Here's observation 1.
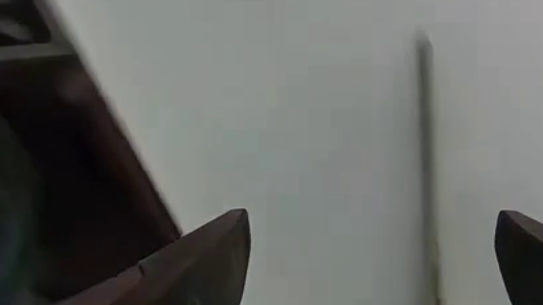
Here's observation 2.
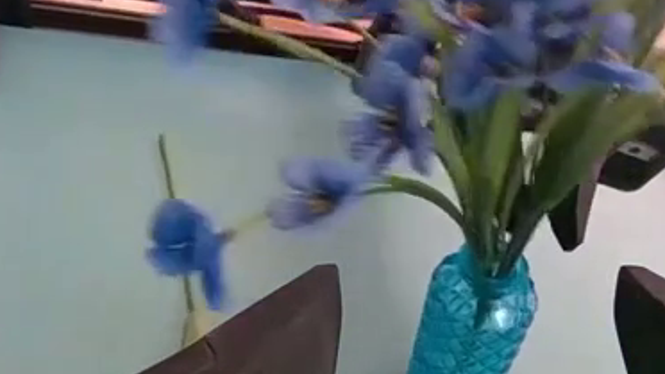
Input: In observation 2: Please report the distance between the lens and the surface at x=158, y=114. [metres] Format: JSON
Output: {"value_m": 0.520}
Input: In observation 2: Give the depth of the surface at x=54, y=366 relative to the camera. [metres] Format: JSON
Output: {"value_m": 0.332}
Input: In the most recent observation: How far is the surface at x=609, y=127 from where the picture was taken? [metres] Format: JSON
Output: {"value_m": 0.188}
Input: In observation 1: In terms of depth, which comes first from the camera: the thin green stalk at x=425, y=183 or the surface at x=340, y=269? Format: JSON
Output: {"value": "thin green stalk at x=425, y=183"}
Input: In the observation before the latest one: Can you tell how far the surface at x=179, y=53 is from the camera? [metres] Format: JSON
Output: {"value_m": 0.207}
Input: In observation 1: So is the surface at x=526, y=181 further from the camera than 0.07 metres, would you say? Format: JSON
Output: {"value": true}
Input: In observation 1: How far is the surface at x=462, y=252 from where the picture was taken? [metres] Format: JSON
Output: {"value_m": 0.170}
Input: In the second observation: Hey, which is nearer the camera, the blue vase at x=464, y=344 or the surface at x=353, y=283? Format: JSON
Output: {"value": "blue vase at x=464, y=344"}
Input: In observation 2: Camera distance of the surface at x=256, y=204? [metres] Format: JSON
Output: {"value_m": 0.459}
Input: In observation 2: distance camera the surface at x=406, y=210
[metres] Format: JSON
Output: {"value_m": 0.494}
